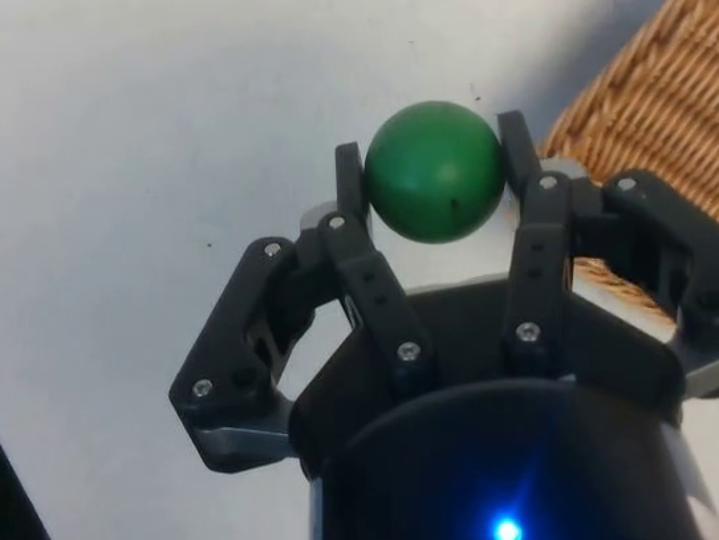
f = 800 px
Input: Which one is closer to the lens, the spot at (94, 81) or the spot at (85, 380), in this image? Use a full sentence.
Output: Out of the spot at (94, 81) and the spot at (85, 380), closest to the camera is the spot at (94, 81).
Input: Which one is closer to the lens, the spot at (319, 134) or the spot at (37, 288), in this image? Use a full sentence.
Output: Out of the spot at (319, 134) and the spot at (37, 288), closest to the camera is the spot at (319, 134).
Input: Which one is closer to the lens, the spot at (187, 240) or the spot at (308, 13), in this image? Use a full sentence.
Output: Out of the spot at (187, 240) and the spot at (308, 13), closest to the camera is the spot at (308, 13).
Input: 30 centimeters — is the spot at (66, 411) closer than that to the camera?
Output: no
Input: Calculate the distance from the spot at (85, 380) to the spot at (66, 411). No need to be exact. Use a full sentence.
Output: The distance from the spot at (85, 380) to the spot at (66, 411) is 4 centimeters.
Input: Next, the distance between the spot at (187, 240) and the spot at (94, 81). No need to be exact. Use a full sentence.
Output: Going straight from the spot at (187, 240) to the spot at (94, 81) covers 10 centimeters.
